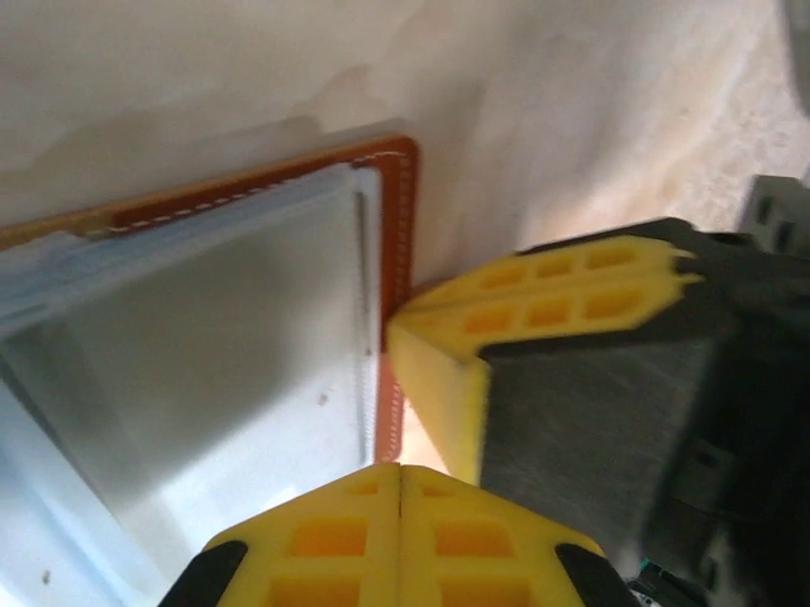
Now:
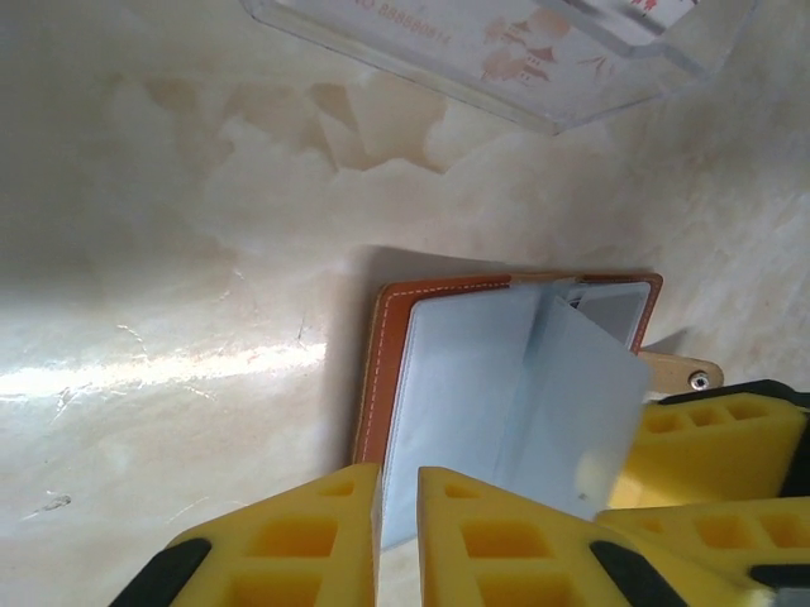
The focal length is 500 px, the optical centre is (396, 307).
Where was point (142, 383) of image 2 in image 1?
out of view
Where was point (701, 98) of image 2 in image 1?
out of view
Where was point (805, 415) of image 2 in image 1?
moved
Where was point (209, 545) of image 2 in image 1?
on the gripper
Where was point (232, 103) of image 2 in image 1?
out of view
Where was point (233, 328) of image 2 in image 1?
out of view
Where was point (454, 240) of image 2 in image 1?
out of view
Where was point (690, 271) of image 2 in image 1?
[489, 104]
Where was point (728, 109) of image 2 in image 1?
out of view
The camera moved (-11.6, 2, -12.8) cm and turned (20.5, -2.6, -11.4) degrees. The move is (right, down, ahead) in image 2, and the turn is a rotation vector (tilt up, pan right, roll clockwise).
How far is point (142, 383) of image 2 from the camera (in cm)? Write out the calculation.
In image 1: out of view, so can't triangulate
Depth by eye ≈ 12.3 cm
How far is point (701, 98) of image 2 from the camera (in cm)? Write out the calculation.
In image 1: out of view, so can't triangulate
Depth by eye ≈ 20.1 cm
